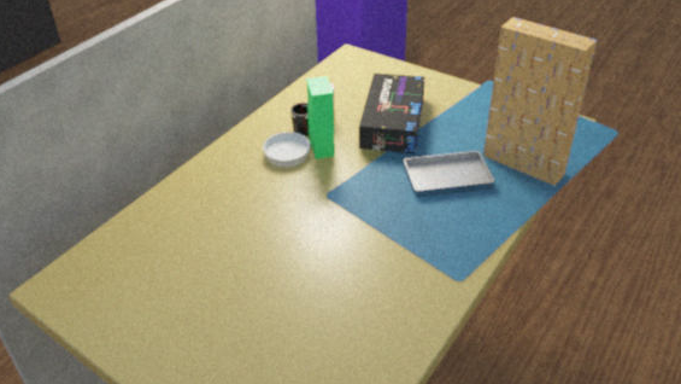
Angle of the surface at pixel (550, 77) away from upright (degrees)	0
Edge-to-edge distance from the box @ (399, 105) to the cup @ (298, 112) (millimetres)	92
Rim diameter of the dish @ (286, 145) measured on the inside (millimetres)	83
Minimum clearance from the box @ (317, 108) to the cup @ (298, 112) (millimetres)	15
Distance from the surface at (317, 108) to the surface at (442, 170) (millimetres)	246
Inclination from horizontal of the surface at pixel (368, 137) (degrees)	90
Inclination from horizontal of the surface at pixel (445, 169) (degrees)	0
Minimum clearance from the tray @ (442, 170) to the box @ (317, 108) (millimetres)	127
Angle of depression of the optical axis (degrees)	42
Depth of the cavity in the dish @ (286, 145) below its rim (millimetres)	16
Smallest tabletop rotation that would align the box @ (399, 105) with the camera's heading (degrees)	11
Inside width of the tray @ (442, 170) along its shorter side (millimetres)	83
